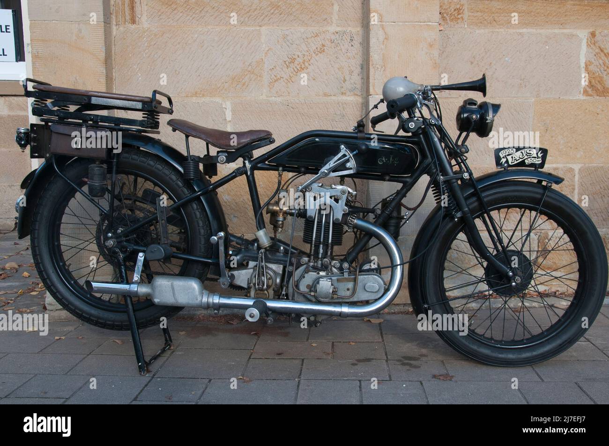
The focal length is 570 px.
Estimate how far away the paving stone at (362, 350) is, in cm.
341.4
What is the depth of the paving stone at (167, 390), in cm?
290.4
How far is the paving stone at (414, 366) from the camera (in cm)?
312.5
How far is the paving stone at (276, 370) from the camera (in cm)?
314.5
